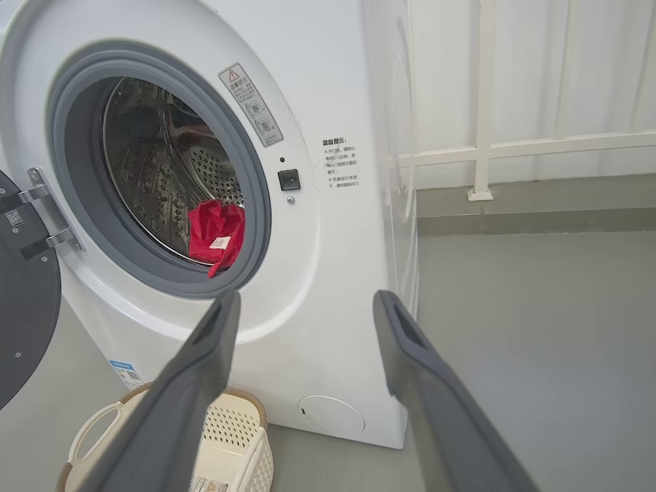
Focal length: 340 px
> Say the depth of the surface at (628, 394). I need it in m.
Around 0.540 m.
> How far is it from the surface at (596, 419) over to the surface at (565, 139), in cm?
It comes to 71.5 cm.
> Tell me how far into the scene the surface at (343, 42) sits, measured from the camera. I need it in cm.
It's 24.9 cm away.
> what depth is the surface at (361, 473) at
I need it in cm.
About 49.4 cm from the camera.
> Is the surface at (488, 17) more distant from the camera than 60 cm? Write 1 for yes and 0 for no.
1
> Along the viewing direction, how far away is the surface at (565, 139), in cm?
Around 92.4 cm.
